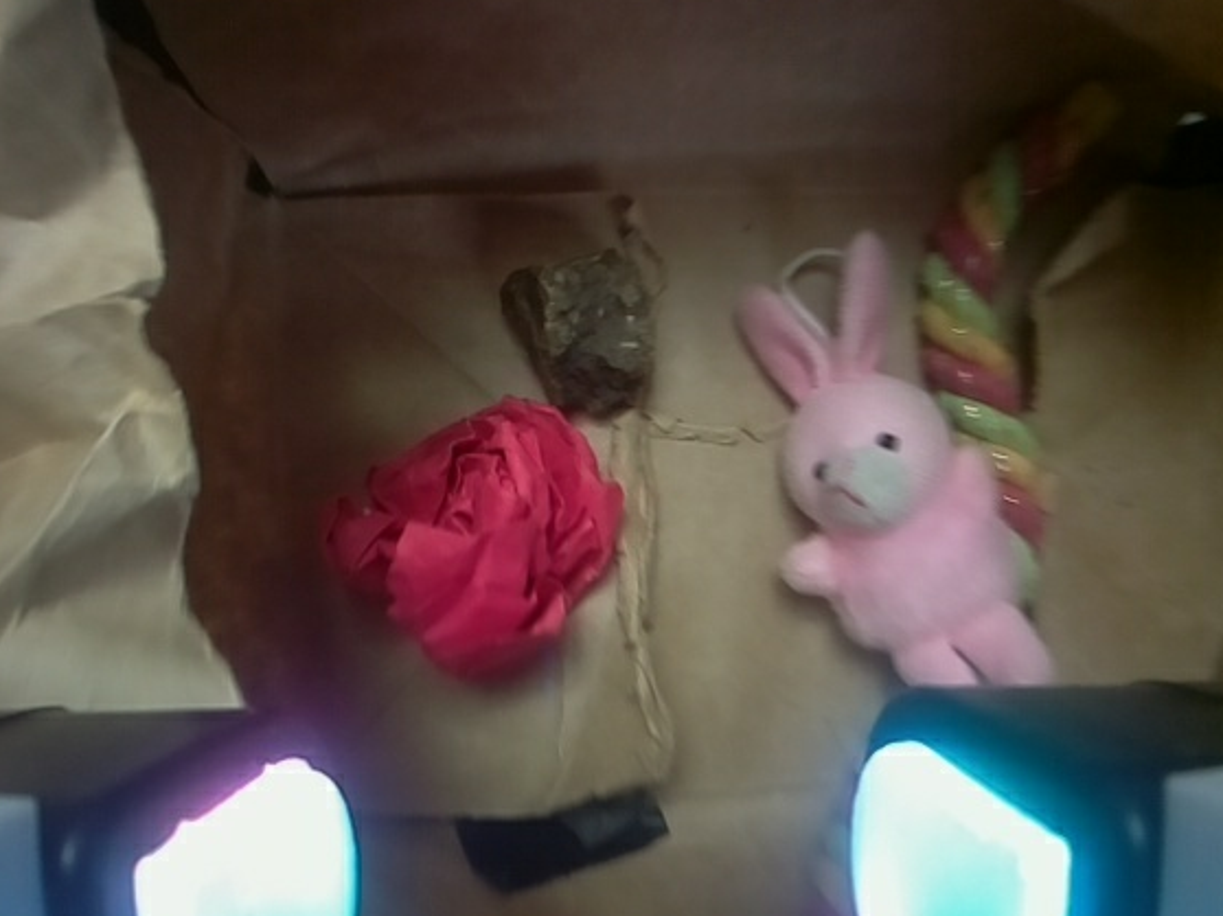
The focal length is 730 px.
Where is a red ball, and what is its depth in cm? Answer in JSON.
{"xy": [476, 531], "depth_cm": 13.2}
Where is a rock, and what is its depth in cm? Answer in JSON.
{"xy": [588, 331], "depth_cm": 15.0}
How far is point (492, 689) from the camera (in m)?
0.162
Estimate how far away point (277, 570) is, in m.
0.164
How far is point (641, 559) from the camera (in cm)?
16.4
